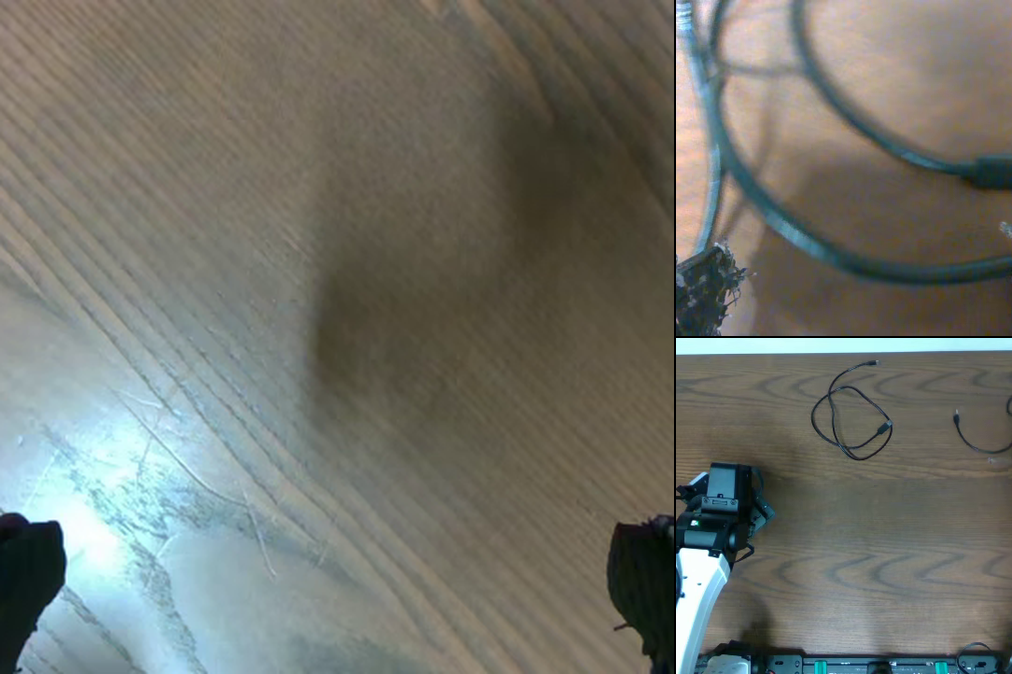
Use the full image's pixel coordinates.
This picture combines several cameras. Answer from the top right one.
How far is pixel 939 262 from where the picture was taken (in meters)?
0.097

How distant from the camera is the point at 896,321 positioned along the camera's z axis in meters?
0.095

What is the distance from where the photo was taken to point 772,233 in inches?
4.47

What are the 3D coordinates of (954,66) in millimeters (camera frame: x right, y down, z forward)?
(44, -40, 116)

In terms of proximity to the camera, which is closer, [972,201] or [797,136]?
[972,201]

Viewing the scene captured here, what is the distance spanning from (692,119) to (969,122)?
11.6 cm

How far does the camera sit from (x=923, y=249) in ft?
0.326

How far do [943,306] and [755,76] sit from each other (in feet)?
0.388

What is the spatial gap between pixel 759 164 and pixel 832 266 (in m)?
0.049

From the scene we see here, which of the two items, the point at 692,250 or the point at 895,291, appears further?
the point at 692,250

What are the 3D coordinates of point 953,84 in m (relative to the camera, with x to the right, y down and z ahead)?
(0.043, -0.032, 0.114)

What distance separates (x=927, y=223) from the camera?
0.333 feet

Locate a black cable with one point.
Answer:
[881,271]

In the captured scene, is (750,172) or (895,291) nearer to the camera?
(895,291)

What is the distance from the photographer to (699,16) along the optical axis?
156 mm

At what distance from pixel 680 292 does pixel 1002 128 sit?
0.358 feet

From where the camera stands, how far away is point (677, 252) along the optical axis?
0.121m

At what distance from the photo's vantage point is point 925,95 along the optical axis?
115 mm
